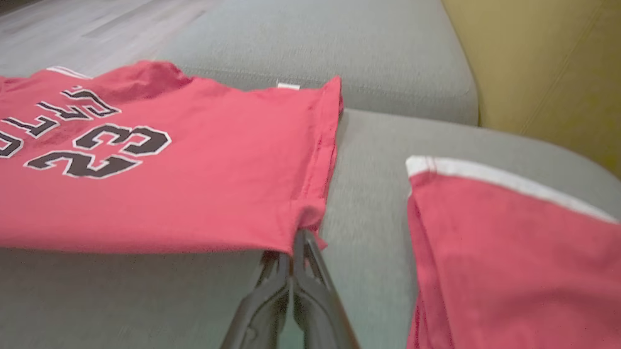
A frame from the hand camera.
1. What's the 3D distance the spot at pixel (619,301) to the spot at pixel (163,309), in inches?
Roughly 8.5 inches.
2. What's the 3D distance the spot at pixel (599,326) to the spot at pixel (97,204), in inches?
Roughly 9.9 inches.
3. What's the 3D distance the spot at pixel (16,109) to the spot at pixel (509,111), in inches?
Roughly 22.3 inches.
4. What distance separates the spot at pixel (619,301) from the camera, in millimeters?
It's roughly 135 millimeters from the lens.
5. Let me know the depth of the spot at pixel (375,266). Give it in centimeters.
The depth is 18.5 centimeters.
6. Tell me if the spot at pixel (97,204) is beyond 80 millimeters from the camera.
Yes
